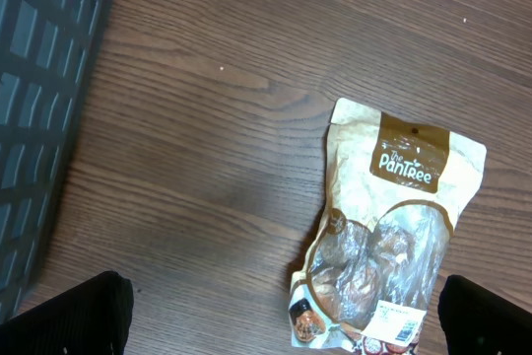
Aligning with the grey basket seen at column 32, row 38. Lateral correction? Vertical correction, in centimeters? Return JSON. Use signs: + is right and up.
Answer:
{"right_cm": -13.4, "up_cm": 6.4}
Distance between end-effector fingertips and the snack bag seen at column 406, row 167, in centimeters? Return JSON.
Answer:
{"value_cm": 23.0}
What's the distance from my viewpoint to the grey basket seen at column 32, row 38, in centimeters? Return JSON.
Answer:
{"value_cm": 17.3}
